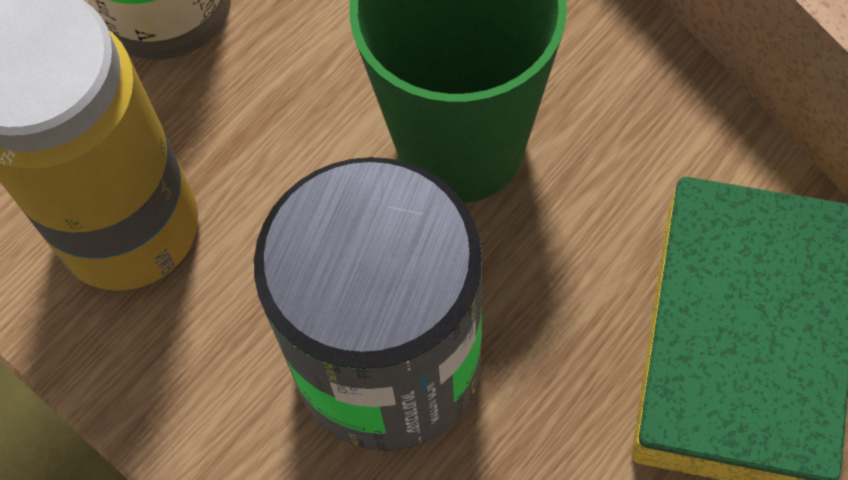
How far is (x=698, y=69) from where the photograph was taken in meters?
0.552

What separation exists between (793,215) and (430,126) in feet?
0.489

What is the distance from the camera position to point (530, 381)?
49.7 centimetres

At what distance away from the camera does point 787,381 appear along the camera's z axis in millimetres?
462

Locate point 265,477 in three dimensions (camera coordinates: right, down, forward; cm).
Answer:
(-6.1, 9.2, 48.5)

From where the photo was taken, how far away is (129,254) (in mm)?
485

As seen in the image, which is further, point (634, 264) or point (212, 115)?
point (212, 115)

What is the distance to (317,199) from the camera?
0.410 metres

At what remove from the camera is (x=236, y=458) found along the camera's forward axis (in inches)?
19.24

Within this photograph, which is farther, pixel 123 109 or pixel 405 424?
pixel 405 424

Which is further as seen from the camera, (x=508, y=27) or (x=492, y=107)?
(x=508, y=27)

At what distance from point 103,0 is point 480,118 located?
18.5 cm

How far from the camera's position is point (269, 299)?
0.398 meters

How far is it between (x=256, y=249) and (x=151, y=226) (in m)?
0.087

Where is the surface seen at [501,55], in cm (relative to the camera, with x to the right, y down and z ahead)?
(3.2, -7.6, 51.5)

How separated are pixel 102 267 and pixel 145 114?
0.079 m

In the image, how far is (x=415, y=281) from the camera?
1.304ft
